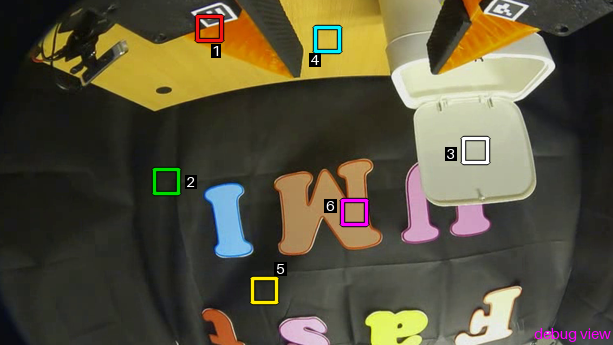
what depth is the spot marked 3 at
333 millimeters.
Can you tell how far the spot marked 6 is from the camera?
754 millimeters.
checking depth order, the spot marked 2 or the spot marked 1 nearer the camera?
The spot marked 1.
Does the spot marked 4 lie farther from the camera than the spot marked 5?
No.
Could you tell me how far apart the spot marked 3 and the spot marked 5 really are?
778 millimeters.
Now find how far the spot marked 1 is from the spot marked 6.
720 millimeters.
